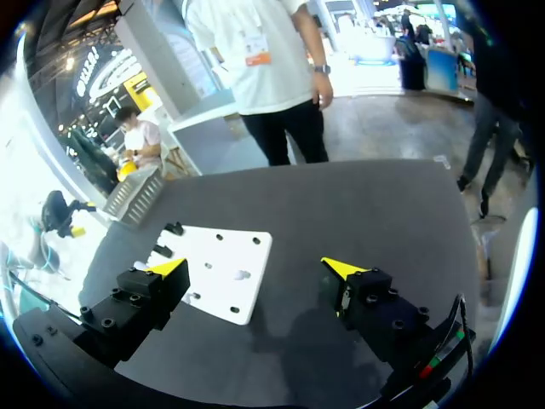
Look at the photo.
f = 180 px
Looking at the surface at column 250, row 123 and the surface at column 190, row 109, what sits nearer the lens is the surface at column 250, row 123.
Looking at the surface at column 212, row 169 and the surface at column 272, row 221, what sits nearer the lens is the surface at column 272, row 221.
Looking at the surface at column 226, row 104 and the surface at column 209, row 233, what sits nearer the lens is the surface at column 209, row 233.
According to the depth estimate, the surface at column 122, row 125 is 118.6 cm from the camera.
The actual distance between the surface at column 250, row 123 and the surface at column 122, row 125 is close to 134.0 cm.
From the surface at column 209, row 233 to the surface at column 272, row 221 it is 13.2 cm.
